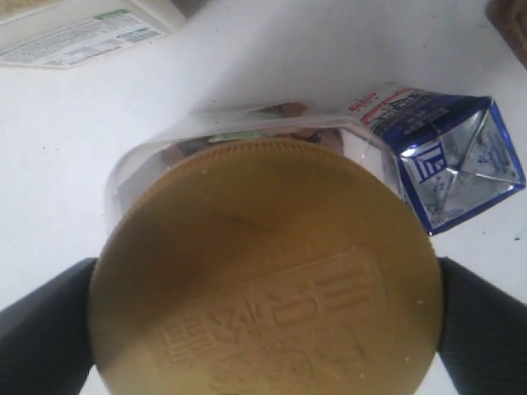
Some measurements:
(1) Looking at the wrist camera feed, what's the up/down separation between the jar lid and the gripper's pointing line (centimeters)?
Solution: up by 1.8
